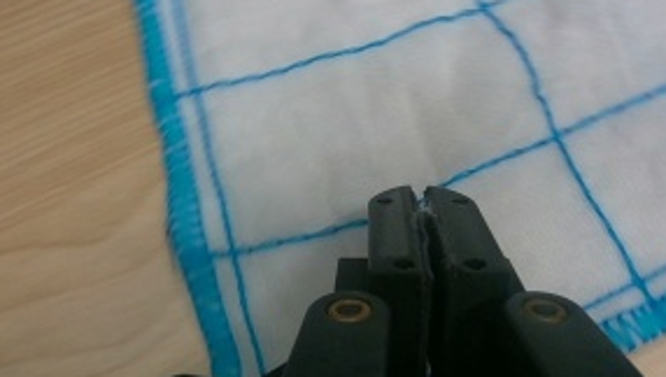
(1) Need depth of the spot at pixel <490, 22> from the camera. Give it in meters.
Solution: 0.14 m
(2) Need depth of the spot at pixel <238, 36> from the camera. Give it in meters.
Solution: 0.14 m
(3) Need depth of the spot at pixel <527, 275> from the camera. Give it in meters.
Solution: 0.11 m
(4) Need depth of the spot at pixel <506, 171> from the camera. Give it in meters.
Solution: 0.12 m
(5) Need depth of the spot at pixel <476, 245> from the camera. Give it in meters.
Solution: 0.08 m
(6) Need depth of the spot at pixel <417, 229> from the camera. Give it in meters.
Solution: 0.09 m
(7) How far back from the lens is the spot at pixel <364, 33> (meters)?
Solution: 0.14 m
